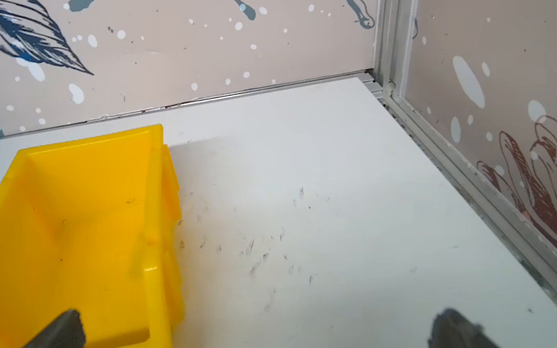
> Depth to the spot at [136, 174], please.
about 0.309 m
> When you look at this photo, can you tell me which of the two, the bin at [61, 230] or the spot at [387, 61], is positioned farther away from the camera that took it?
the spot at [387, 61]
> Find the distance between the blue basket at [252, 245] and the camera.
I can't spot any blue basket.
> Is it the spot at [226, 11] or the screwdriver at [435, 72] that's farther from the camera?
I don't see the screwdriver anywhere in the frame.
